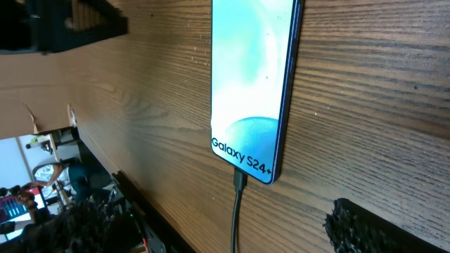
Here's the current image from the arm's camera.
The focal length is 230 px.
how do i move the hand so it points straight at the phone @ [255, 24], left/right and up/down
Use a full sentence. Relative to where the gripper currently aims, the phone @ [255, 24] lies 2.1 centimetres right and 7.0 centimetres up.
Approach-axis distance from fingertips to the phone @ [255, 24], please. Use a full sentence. The fingertips would come level with the phone @ [255, 24] after a forward move of 9.7 centimetres.
